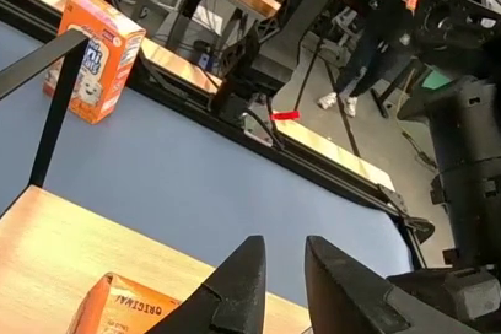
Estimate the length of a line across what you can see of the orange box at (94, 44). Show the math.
Physical span ~ 12.5 cm
Endpoints: (70, 108), (110, 6)
Span in the image = sqrt((110 - 70)**2 + (108 - 6)**2) = 110 px
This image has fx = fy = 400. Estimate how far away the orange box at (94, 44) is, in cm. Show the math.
Distance = focal length * physical span / span in the image = 400 * 12.5 / 110 = 45.5 cm
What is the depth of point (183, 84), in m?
0.63
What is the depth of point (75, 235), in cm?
30.2
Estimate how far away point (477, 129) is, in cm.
24.4
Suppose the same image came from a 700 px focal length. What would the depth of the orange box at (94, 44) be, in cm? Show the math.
Distance = focal length * physical span / span in the image = 700 * 12.5 / 110 = 79.5 cm
